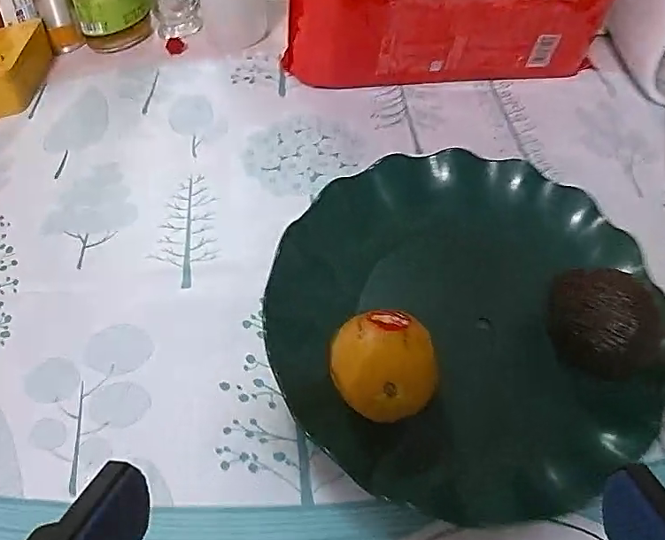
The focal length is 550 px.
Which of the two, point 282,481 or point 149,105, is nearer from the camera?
point 282,481

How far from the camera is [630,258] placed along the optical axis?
31.4cm

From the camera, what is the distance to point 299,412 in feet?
0.84

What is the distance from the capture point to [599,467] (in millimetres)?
243

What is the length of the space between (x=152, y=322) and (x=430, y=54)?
0.30 metres

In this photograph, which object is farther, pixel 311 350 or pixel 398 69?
pixel 398 69

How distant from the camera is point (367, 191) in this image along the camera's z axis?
345 millimetres

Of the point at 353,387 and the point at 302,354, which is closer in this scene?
the point at 353,387

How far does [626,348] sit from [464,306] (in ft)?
0.32

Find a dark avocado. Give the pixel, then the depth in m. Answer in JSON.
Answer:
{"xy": [606, 321], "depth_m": 0.254}

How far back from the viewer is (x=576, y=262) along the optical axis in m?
0.33

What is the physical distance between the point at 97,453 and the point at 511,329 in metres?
0.24

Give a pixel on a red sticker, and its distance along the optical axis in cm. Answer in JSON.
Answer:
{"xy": [390, 320], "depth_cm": 25.1}

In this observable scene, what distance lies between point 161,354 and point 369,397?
0.13m

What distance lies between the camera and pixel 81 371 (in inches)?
11.50

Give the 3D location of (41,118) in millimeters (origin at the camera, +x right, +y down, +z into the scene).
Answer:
(-263, -140, 428)

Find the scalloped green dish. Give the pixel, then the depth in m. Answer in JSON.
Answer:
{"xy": [444, 211], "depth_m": 0.352}

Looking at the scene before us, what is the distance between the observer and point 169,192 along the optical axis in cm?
37.2

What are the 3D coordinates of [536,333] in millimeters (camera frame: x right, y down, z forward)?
(119, 36, 301)

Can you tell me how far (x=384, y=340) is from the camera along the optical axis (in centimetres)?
24.5
